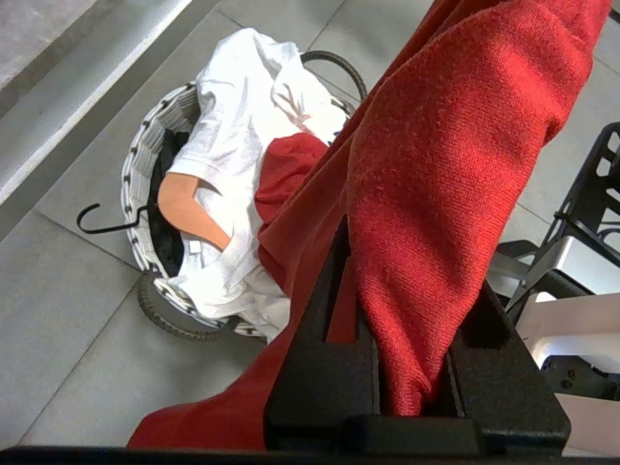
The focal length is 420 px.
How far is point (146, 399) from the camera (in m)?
0.785
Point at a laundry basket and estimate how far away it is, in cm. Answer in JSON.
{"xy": [173, 115], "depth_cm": 60.2}
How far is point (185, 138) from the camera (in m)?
0.628
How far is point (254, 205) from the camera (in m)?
0.593
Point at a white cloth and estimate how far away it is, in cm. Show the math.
Pixel: (262, 97)
Edges: (207, 317), (286, 42)
Size in pixels = √((286 − 207)² + (317 − 42)²) = 286 px
Real size ≈ 40.0 cm
Distance from the camera = focal length × real size ÷ size in pixels = 420 × 40.0 ÷ 286 = 58.7 cm
